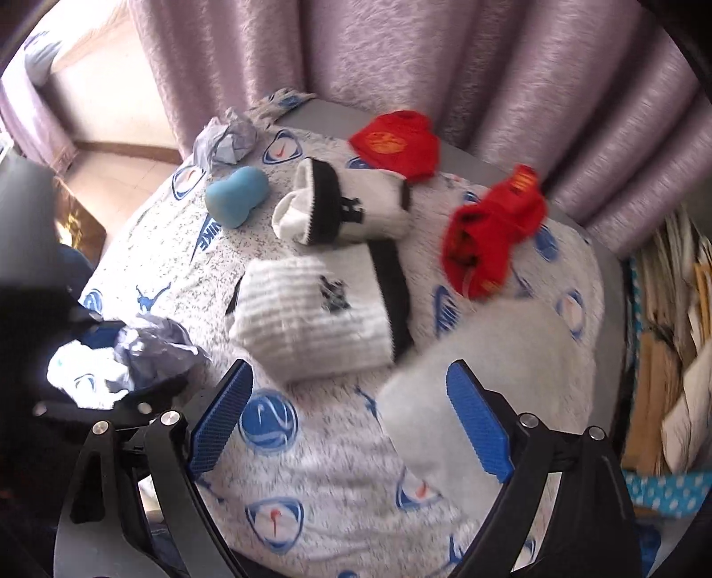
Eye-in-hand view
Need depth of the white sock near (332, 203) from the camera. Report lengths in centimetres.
~15.4 centimetres
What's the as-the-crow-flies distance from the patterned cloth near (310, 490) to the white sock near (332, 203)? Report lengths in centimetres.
~17.8 centimetres
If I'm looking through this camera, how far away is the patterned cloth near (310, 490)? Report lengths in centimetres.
~13.9 centimetres
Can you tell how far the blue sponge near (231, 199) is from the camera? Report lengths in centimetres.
~17.9 centimetres
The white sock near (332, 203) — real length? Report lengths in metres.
~0.086 metres
